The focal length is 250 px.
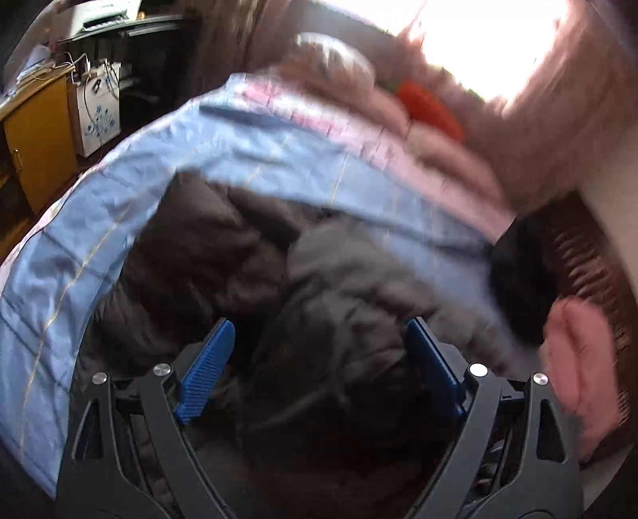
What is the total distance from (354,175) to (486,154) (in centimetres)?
113.7

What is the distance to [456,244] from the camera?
25.25 inches

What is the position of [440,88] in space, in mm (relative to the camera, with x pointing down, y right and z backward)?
(-875, 641, -965)

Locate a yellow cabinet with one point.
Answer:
(35, 143)

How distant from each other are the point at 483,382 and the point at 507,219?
142.3cm

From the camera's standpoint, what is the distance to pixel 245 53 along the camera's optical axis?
3.169ft

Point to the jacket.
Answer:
(319, 280)

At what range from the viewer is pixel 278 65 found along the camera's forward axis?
813 mm

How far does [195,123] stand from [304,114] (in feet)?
1.174

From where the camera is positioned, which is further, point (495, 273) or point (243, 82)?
point (243, 82)

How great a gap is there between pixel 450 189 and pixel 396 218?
0.491m

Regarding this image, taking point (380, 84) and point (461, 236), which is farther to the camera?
point (380, 84)

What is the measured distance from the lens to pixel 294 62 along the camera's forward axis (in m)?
0.798

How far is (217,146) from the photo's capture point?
1.519 ft

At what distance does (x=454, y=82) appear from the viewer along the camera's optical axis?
911 millimetres

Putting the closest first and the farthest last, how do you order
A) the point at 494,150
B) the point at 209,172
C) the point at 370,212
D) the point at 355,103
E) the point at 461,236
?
the point at 209,172
the point at 370,212
the point at 461,236
the point at 355,103
the point at 494,150

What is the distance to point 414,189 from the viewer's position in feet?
2.335

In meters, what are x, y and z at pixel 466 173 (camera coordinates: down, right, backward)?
(-0.363, 0.661, -0.915)

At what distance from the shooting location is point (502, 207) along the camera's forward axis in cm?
103.8
